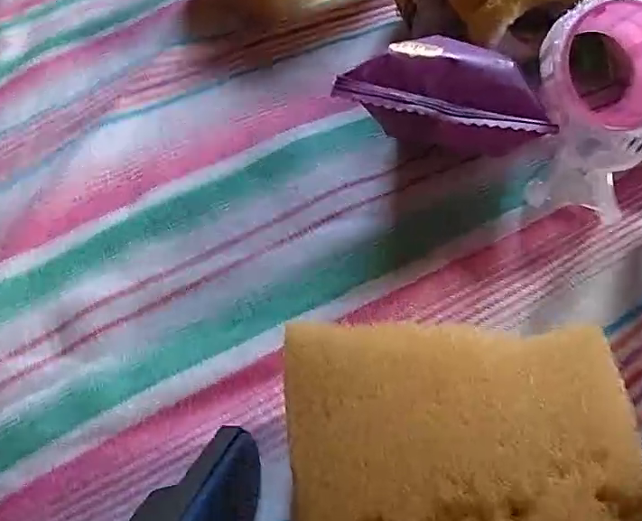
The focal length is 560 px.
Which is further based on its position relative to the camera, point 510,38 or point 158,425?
point 510,38

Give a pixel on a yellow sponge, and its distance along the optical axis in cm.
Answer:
(470,488), 8.6 cm

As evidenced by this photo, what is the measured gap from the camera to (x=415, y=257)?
0.148 meters

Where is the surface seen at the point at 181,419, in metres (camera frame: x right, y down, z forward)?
(-0.035, 0.038, 0.130)

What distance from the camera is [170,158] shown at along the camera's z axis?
0.178 meters

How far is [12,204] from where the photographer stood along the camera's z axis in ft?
0.580

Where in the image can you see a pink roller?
(628, 63)

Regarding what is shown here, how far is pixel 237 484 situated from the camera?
10.6cm

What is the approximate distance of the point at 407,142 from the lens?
0.173 metres

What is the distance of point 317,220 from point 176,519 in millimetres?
95

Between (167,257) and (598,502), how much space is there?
0.126 m

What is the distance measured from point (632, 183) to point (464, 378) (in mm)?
103

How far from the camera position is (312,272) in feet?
0.489

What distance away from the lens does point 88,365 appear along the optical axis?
0.141 meters

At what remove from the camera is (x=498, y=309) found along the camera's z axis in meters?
0.137

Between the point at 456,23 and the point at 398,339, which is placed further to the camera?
the point at 456,23

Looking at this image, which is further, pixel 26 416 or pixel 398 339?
pixel 26 416

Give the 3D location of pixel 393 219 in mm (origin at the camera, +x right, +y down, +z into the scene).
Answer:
(20, -11, 156)

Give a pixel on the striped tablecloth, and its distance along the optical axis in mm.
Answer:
(100, 226), 166 mm

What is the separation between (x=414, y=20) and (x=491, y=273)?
106 mm
